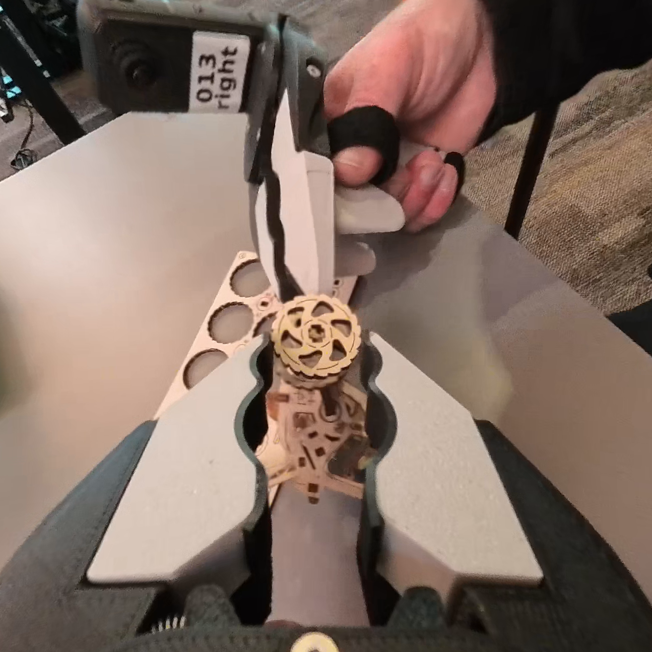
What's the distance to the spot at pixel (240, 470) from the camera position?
The depth is 77 millimetres.

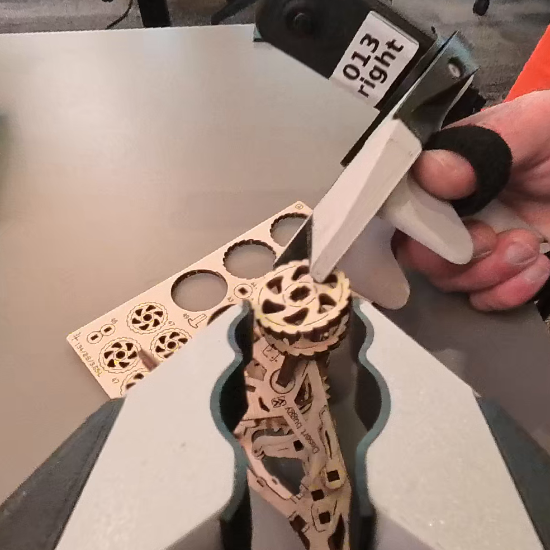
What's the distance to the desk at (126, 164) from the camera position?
The depth is 353 millimetres.

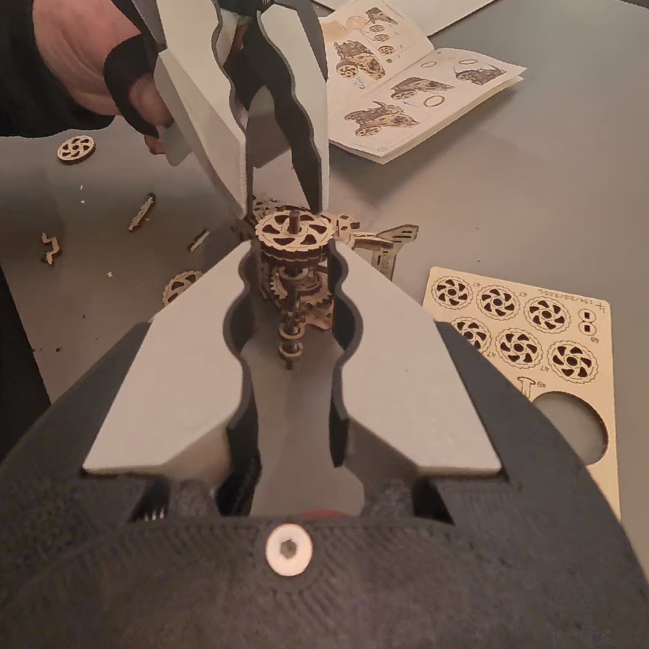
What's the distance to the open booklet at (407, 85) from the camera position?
The depth is 298 millimetres.

